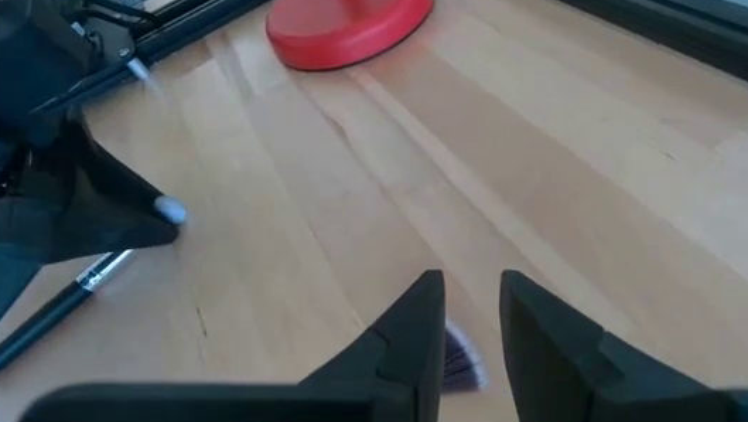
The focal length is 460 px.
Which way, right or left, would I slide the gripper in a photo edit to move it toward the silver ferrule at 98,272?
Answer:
left
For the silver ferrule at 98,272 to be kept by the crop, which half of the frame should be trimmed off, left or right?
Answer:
right
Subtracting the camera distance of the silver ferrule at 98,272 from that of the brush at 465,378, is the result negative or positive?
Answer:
negative
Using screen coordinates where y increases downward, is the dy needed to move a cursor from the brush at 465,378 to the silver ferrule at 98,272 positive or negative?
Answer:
negative
